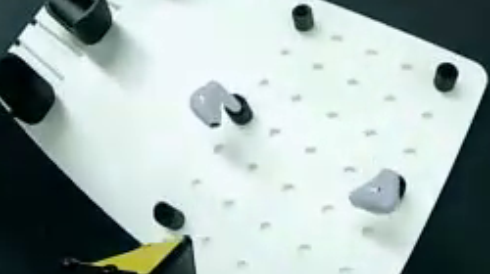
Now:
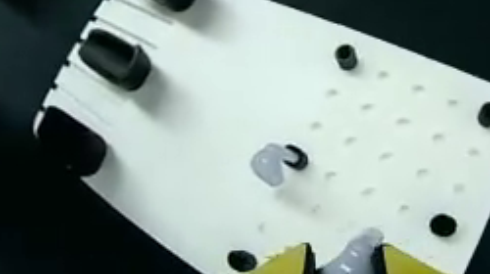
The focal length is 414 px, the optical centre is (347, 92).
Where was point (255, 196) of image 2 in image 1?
[193, 150]
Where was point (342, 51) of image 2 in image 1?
[298, 11]
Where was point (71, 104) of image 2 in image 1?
[28, 56]
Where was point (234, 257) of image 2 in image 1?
[159, 210]
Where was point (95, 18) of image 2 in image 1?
out of view
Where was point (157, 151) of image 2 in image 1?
[103, 104]
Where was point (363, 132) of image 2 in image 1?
[312, 90]
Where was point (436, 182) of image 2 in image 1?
[384, 145]
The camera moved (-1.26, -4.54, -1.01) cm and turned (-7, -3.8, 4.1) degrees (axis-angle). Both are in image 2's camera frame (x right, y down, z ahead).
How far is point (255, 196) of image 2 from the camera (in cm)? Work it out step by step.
In image 1: (193, 150)
Lens distortion: too large to triangulate
Depth by eye ≈ 20.7 cm
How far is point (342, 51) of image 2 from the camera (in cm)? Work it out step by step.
In image 1: (298, 11)
Lens distortion: small
Corrected for the turn = (298, 11) rotated by (7, 3.8, -4.1) degrees = (317, -39)
Parallax in y = -39 − 51 = -90 px
Pixels from centre = -39 − 92 = -131 px
Depth = (focal length × move down − pixels from centre × move ahead) / parallax = (414 × (-4.54) − (-131) × (-1.01)) / (-90) = (-1879.56 − 132.31) / (-90) = -2011.87 / (-90) = 22.4 cm
